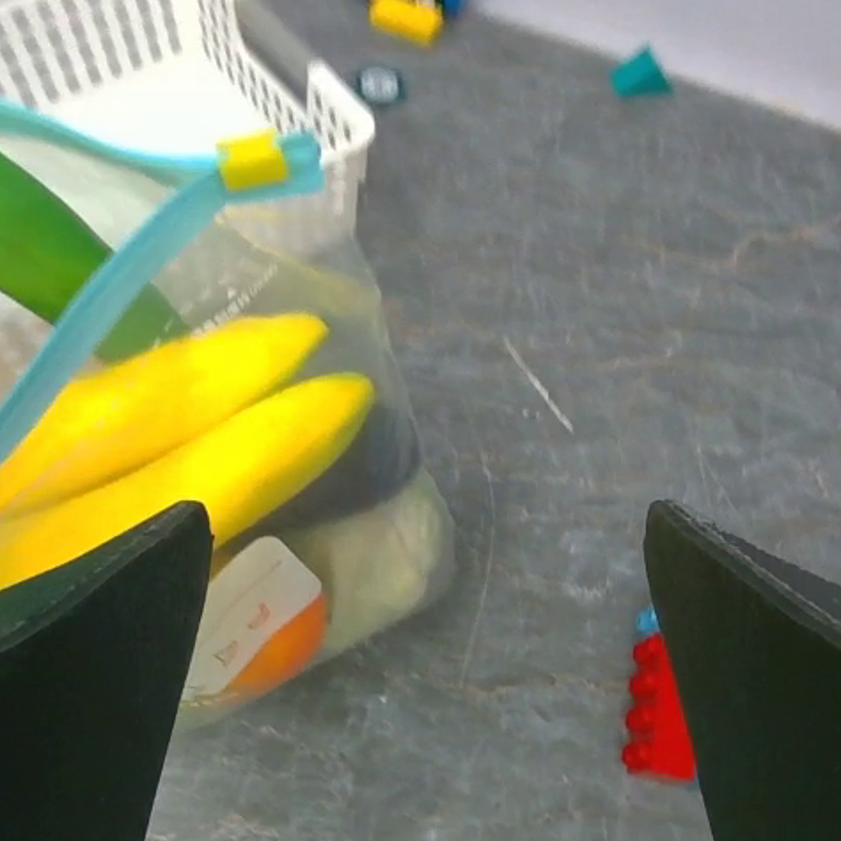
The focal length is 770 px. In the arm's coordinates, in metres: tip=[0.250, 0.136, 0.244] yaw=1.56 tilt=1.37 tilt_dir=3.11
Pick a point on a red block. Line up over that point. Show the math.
Red block: pixel (660, 749)
Where the gripper would land: (381, 698)
Offset right in the picture ~ 0.120 m
Offset up in the picture ~ -0.025 m
Picture right, in the arm's axes = (cos(yaw), sin(yaw)) = (cos(1.56), sin(1.56)) = (0.011, 1.000)
Picture up, in the arm's axes = (-sin(yaw), cos(yaw)) = (-1.000, 0.011)
Move = offset right * picture right + offset up * picture up = 0.120 * (0.011, 1.000) + (-0.025) * (-1.000, 0.011) = (0.026, 0.120) m
Target = tip + move = (0.250, 0.136) + (0.026, 0.120) = (0.276, 0.256) m
Length of the move = sqrt(0.026**2 + 0.120**2) = 0.123 m
Lined up before moving (within 0.02 m)? 0.123 >= 0.02, so no
